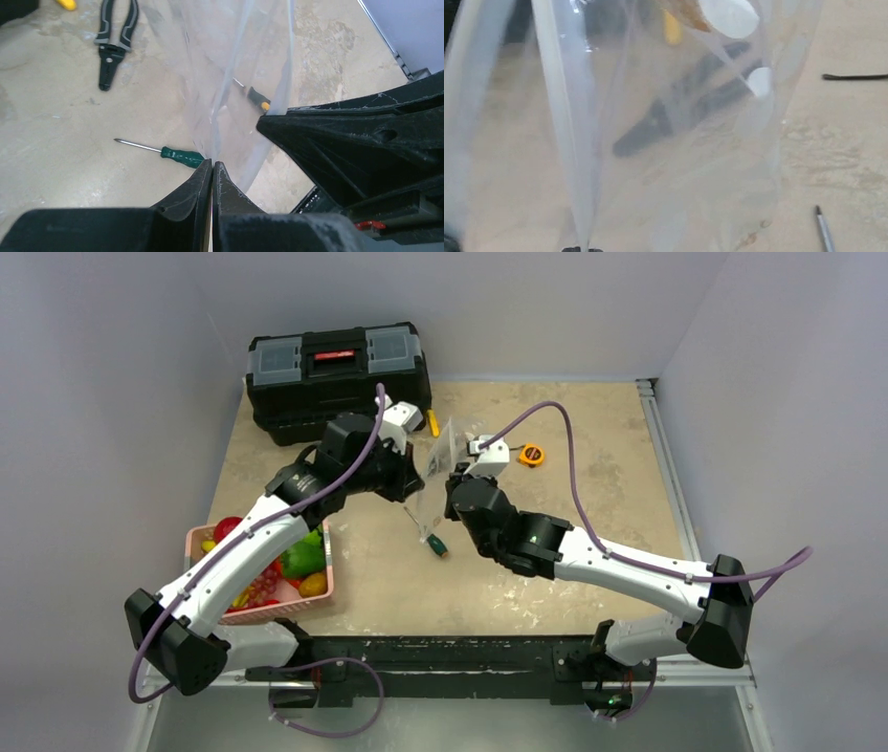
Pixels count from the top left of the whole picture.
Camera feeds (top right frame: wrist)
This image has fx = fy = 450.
Input: Is the surface at [811, 75] more distant from the camera than 70 centimetres?
Output: nope
Input: Guess how far the surface at [859, 144] is from the lens. Round it. Tell me briefly.
Output: I'd estimate 42 centimetres.
Input: i need the depth for the surface at [820, 36]
Round it. Tell me briefly.
Output: Close to 48 centimetres.
Input: Let me know the depth of the surface at [832, 176]. Round it. Tell me briefly.
Output: Its depth is about 41 centimetres.
